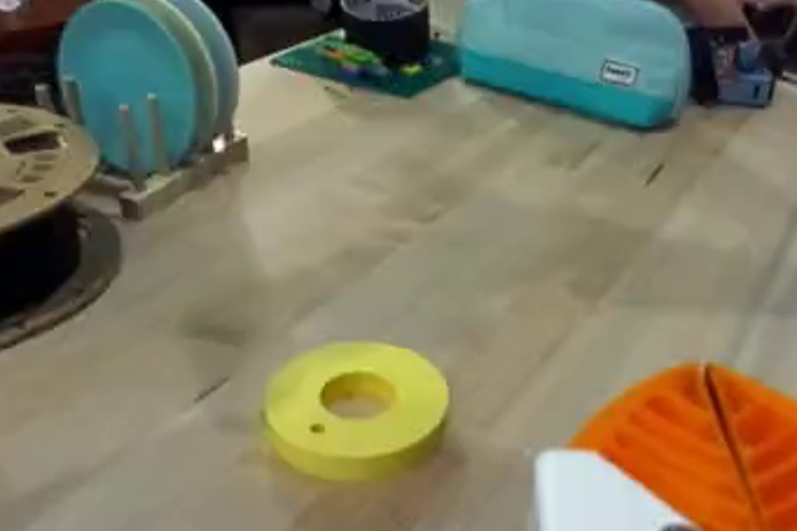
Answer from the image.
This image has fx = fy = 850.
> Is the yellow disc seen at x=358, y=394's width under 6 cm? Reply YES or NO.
NO
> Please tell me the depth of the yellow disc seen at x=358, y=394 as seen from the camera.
Around 0.432 m.
